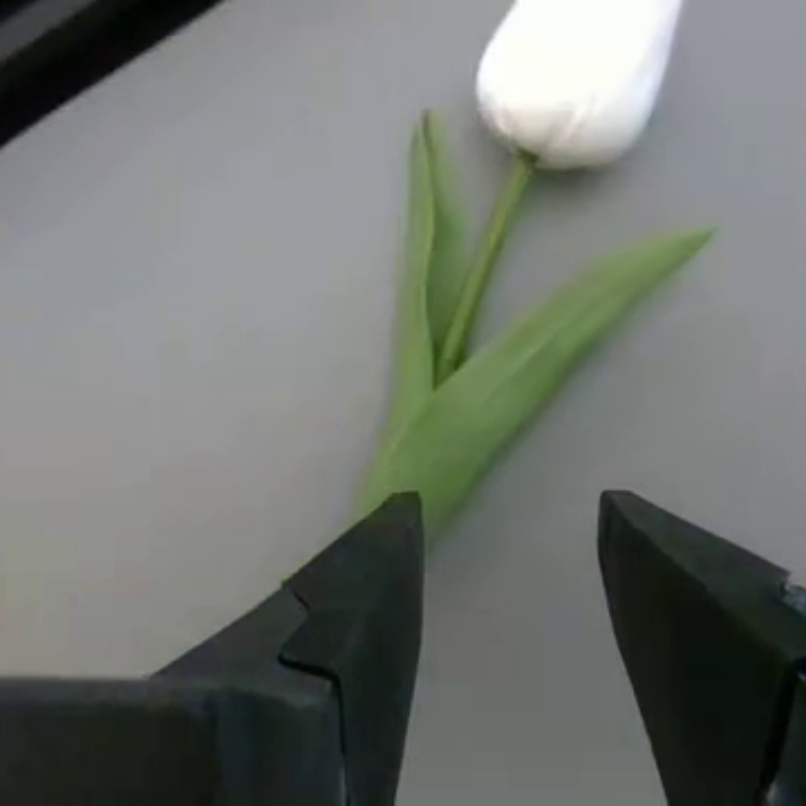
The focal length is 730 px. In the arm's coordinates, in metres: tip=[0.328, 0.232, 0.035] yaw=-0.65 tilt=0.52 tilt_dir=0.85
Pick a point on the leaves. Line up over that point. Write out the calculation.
Leaves: at (482, 383)
Spot straight below the gripper: (488, 537)
Offset right in the picture ≈ -0.003 m
Offset up in the picture ≈ 0.028 m
Picture right, in the arm's axes = (cos(yaw), sin(yaw)) = (cos(-0.65), sin(-0.65)) = (0.796, -0.605)
Picture up, in the arm's axes = (-sin(yaw), cos(yaw)) = (0.605, 0.796)
Move = offset right * picture right + offset up * picture up = -0.003 * (0.796, -0.605) + 0.028 * (0.605, 0.796) = (0.015, 0.024) m
Target = tip + move = (0.328, 0.232) + (0.015, 0.024) = (0.343, 0.256) m
Length of the move = sqrt(0.015^2 + 0.024^2) = 0.028 m
Already lined up (within 0.02 m)? 0.028 >= 0.02, so no
